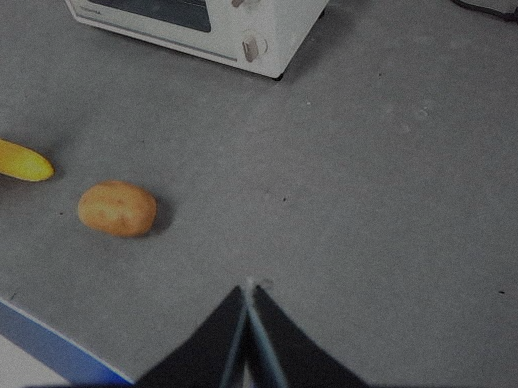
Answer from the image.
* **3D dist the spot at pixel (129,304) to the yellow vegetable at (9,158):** 25 centimeters
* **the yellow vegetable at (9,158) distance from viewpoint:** 58 centimeters
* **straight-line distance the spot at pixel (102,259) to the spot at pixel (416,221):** 36 centimeters
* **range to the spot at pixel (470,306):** 46 centimeters
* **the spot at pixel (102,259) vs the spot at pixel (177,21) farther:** the spot at pixel (177,21)
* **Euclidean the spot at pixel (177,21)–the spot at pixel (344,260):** 39 centimeters
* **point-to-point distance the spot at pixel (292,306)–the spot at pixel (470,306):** 18 centimeters
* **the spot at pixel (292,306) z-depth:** 48 centimeters
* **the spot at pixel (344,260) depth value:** 50 centimeters
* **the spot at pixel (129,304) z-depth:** 50 centimeters
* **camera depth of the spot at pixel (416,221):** 52 centimeters
